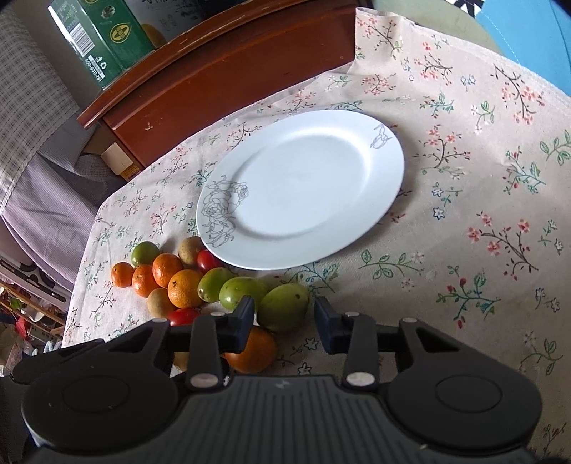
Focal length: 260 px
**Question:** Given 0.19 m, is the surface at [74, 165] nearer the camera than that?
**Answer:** no

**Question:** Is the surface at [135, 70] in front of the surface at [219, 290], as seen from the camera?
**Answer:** no

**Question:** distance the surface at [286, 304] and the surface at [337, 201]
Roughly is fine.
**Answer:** My estimate is 0.10 m.

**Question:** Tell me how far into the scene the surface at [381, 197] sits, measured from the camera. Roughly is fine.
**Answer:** The depth is 0.19 m.

